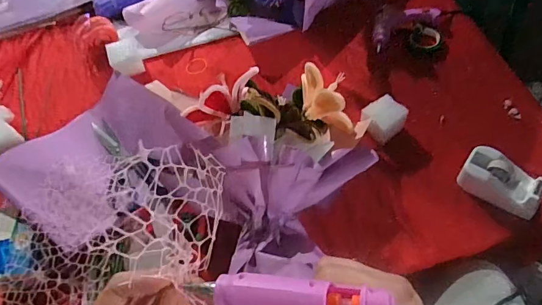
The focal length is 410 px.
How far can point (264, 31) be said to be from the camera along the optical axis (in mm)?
702

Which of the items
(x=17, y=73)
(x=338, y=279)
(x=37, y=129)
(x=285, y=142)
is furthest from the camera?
(x=17, y=73)

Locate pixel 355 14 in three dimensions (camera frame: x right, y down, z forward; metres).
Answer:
(0.151, -0.246, 0.729)

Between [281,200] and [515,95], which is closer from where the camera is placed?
[281,200]

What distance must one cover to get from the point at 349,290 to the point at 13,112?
682 mm

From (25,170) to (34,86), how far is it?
8.71 inches

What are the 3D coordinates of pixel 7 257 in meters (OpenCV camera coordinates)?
(-0.335, 0.134, 0.539)

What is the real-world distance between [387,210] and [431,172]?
0.09 meters

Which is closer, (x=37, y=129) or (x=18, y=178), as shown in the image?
(x=18, y=178)

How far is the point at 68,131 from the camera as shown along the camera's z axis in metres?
0.66

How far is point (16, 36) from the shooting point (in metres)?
0.82

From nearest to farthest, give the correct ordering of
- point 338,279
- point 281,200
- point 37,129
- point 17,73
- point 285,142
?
point 338,279, point 281,200, point 285,142, point 37,129, point 17,73

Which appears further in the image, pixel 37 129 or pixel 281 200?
pixel 37 129

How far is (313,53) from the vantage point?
703mm

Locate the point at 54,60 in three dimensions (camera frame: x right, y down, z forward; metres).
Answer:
(-0.400, -0.170, 0.781)

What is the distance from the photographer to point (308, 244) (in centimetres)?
46.6

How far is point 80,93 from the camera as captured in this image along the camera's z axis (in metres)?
0.74

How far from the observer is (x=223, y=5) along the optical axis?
0.78m

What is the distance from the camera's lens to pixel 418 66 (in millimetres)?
669

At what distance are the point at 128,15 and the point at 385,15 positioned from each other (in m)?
0.47

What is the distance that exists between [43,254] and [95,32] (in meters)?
0.40

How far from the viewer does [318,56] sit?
0.70 m

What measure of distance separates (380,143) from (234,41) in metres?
0.33
